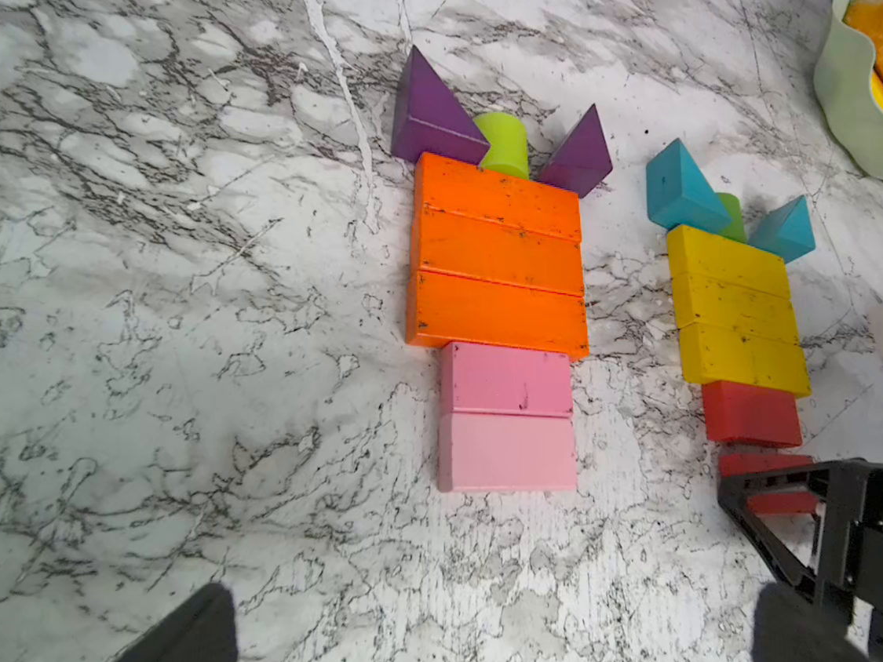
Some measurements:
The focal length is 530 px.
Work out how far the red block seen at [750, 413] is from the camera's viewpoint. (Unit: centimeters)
29.0 cm
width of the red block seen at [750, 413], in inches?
1.2 in
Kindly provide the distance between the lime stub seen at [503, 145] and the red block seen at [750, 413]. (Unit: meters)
0.191 m
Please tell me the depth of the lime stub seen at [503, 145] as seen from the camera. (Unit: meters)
0.269 m
